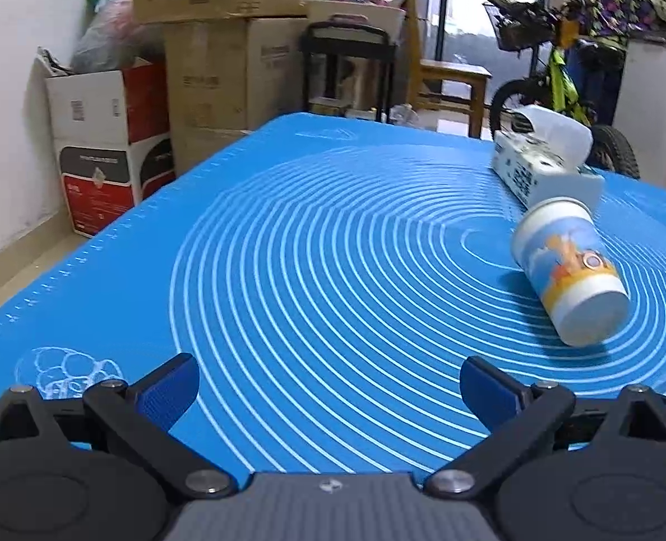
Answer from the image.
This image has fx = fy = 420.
Question: Which is the more faraway one, the point at column 108, row 22 or the point at column 479, row 198?
Answer: The point at column 108, row 22.

Question: Which is the more faraway one, the point at column 558, row 307 or the point at column 163, row 240?
Answer: The point at column 163, row 240.

Question: Which is the more faraway one, the point at column 84, row 41 or the point at column 444, row 388?
Answer: The point at column 84, row 41.

Question: Please determine how far apart the point at column 108, row 22 and the point at column 76, row 414 are.
Answer: 44.4 inches.

Question: What is the distance between the point at column 84, row 41 and the point at column 558, row 307, measured point to point?
Answer: 48.0 inches.

